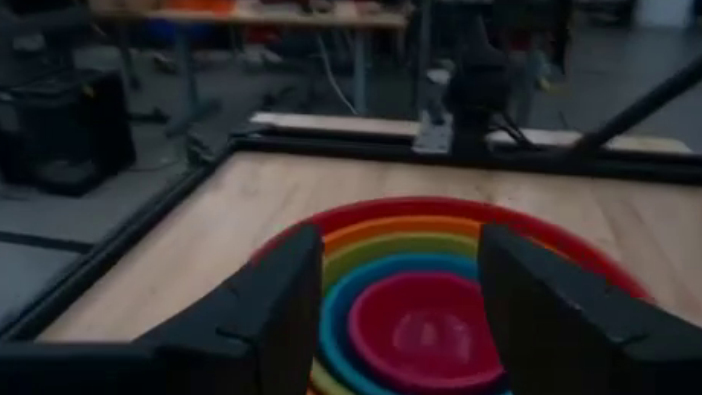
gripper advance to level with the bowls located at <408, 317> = 0.21 m.
